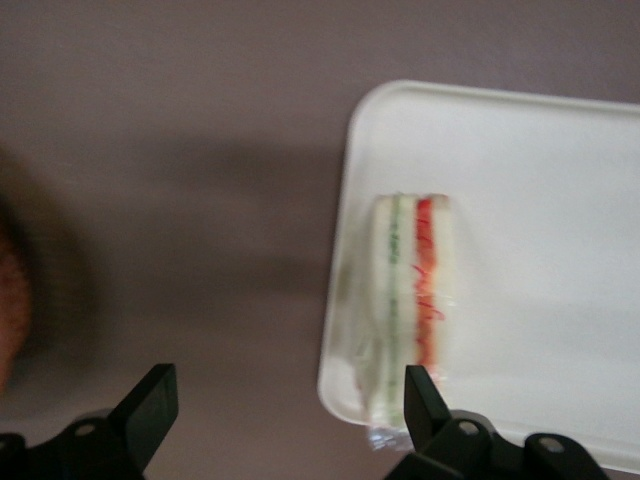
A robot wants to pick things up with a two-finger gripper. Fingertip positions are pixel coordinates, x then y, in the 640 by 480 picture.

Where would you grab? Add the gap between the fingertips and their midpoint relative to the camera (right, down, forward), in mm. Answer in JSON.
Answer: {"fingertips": [[351, 369], [458, 366]], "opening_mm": 62, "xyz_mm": [48, 72, 228]}

